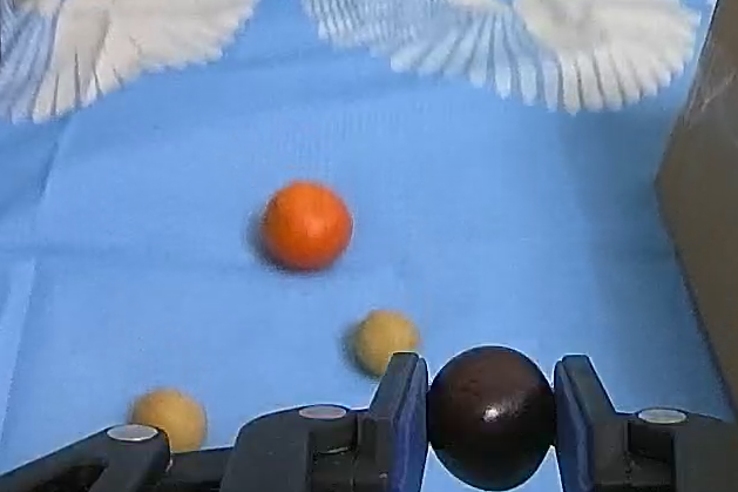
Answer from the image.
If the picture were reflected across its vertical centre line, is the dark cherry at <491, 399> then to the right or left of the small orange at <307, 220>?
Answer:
left
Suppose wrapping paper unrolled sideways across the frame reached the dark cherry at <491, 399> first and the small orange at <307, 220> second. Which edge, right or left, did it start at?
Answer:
right
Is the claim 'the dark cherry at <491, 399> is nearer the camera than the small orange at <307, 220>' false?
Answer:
no
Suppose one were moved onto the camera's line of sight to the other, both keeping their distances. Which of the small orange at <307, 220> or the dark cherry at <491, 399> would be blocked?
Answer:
the small orange
